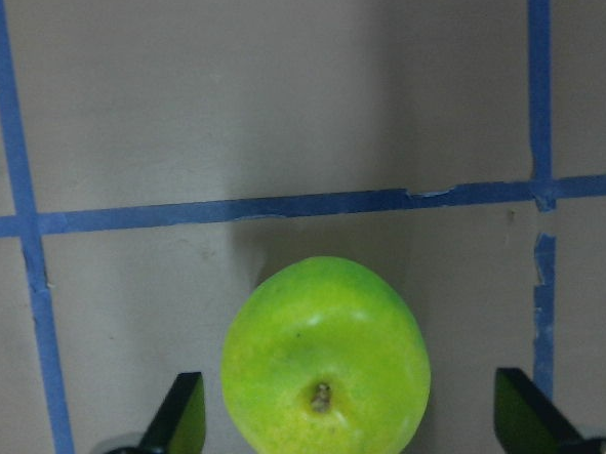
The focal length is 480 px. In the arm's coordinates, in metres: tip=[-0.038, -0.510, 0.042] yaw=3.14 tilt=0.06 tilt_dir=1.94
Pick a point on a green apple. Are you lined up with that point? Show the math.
Green apple: at (325, 369)
Where the gripper would land: (346, 380)
Error right in the image ≈ -0.007 m
Error up in the image ≈ 0.007 m
Image right, in the arm's axes = (cos(yaw), sin(yaw)) = (cos(3.14), sin(3.14)) = (-1.000, 0.002)
Image up, in the arm's axes = (-sin(yaw), cos(yaw)) = (-0.002, -1.000)
Move = error right · image right + error up · image up = -0.007 · (-1.000, 0.002) + 0.007 · (-0.002, -1.000) = (0.007, -0.007) m
Goal = tip + move = (-0.038, -0.510) + (0.007, -0.007) = (-0.031, -0.517) m
Length of the move = √(0.007² + (-0.007)²) = 0.010 m
Lined up (within 0.02 m)? 0.010 < 0.02, so yes
